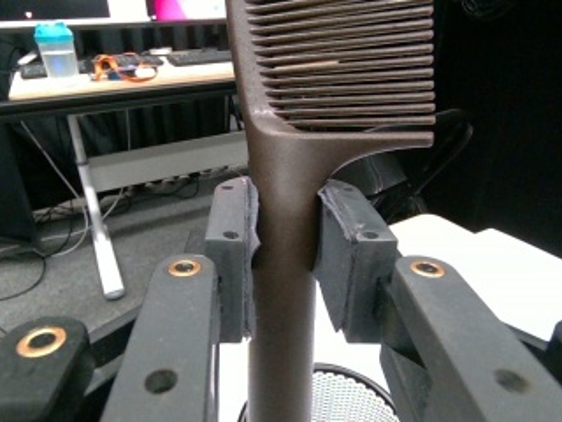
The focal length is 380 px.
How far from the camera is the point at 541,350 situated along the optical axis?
0.067m

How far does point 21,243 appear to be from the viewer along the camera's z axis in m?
1.421

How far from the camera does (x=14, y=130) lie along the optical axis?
57.00 inches

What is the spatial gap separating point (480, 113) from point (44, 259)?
1.743 m

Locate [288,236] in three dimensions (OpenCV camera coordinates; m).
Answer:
(0.002, 0.007, 0.100)

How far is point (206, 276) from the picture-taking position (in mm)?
69

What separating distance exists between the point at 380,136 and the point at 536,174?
4.396 feet

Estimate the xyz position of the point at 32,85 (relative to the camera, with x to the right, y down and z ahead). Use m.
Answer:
(-0.668, -0.338, 0.978)

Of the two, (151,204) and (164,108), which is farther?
(151,204)

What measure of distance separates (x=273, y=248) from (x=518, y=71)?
1.373 meters

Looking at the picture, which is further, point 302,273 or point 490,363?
point 302,273

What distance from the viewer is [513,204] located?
1.292 metres

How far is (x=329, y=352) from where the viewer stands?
1.163ft

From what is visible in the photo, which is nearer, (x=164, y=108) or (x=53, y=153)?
(x=53, y=153)

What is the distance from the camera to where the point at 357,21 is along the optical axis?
0.309 ft

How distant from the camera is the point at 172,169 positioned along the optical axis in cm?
164.8

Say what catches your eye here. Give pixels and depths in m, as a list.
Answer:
- dark brown plastic comb [299,159]: 0.096 m
